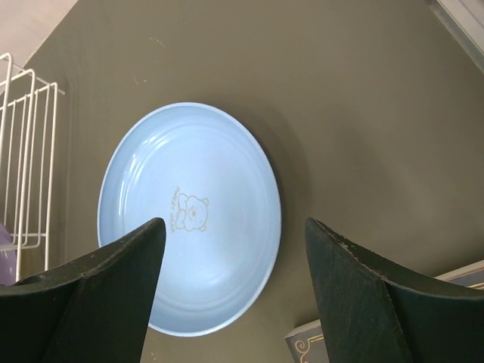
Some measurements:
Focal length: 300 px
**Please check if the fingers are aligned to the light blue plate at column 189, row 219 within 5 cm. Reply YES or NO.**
NO

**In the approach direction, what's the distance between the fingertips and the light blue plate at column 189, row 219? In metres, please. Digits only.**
0.07

